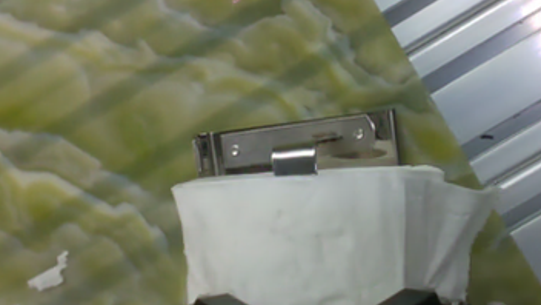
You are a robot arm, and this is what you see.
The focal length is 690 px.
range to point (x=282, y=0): 359 millimeters.
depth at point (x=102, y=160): 376 millimeters.
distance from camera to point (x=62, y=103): 378 millimeters.
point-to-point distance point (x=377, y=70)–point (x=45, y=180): 184 millimeters.
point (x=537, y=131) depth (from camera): 343 millimeters.
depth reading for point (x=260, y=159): 355 millimeters.
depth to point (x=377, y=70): 352 millimeters.
